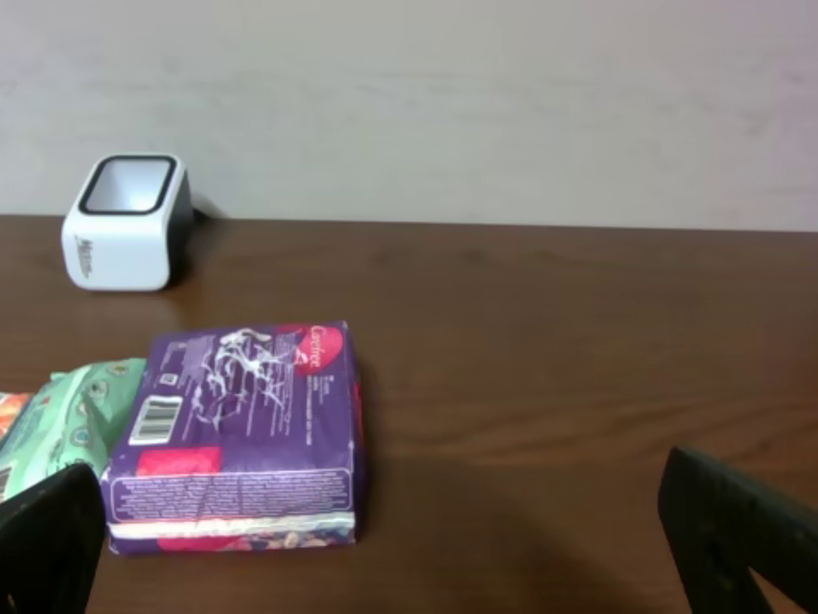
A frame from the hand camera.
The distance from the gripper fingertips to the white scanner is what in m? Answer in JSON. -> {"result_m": 0.416}
